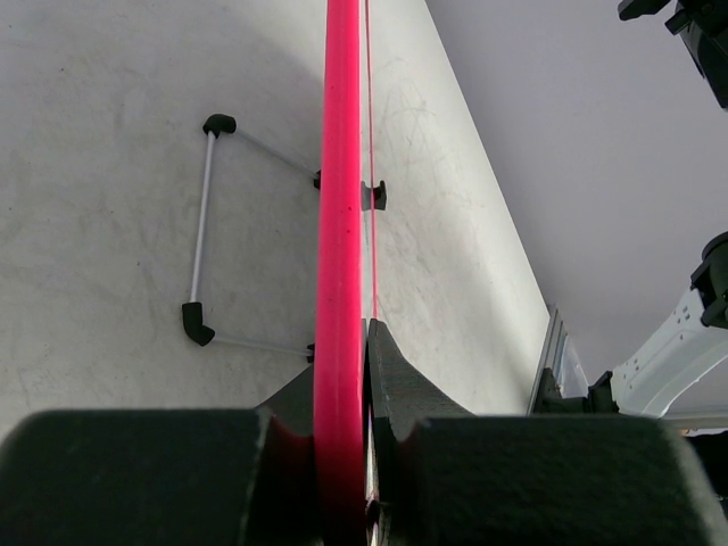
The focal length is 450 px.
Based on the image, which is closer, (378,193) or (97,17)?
(97,17)

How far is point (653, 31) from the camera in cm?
66.5

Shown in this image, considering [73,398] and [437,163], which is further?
[437,163]

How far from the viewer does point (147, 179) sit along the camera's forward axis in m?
0.256

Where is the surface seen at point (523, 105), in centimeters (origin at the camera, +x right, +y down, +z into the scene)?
(28.0, -30.9, 78.4)

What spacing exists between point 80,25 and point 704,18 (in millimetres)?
354

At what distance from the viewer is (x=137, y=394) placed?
222mm

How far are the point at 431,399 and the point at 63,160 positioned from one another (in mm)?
231

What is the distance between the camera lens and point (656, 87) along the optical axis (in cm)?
69.1

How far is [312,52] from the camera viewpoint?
1.390ft

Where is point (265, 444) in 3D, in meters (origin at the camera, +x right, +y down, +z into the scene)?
(-0.008, 0.014, 0.037)

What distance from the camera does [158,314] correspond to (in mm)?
241

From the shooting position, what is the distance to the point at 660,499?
0.030 metres

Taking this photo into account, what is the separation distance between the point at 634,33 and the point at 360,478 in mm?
839

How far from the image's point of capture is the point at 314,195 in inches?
14.71

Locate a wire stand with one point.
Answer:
(204, 217)

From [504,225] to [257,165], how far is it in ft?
1.799

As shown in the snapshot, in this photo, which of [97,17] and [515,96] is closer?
[97,17]
